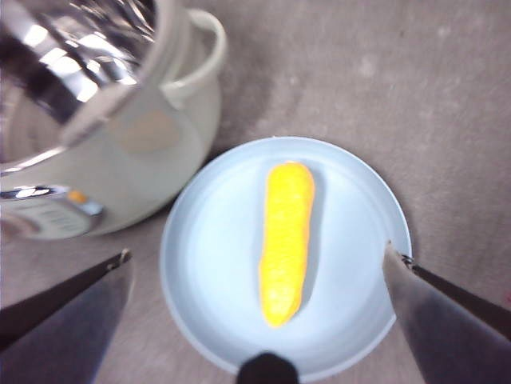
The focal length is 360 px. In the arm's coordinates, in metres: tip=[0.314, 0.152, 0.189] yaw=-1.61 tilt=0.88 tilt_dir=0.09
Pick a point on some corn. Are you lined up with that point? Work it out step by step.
Corn: pixel (286, 241)
Going straight down, the gripper lands at: (291, 328)
Gap right in the image ≈ 0.000 m
Gap up in the image ≈ 0.057 m
Image right, in the arm's axes = (cos(yaw), sin(yaw)) = (cos(-1.61), sin(-1.61)) = (-0.039, -0.999)
Image up, in the arm's axes = (-sin(yaw), cos(yaw)) = (0.999, -0.039)
Move = gap right * image right + gap up * image up = 0.000 * (-0.039, -0.999) + 0.057 * (0.999, -0.039) = (0.057, -0.002) m
Target = tip + move = (0.314, 0.152) + (0.057, -0.002) = (0.371, 0.150) m
Length of the move = sqrt(0.057^2 + (-0.002)^2) = 0.057 m
Lined up (within 0.02 m)? 0.057 >= 0.02, so no
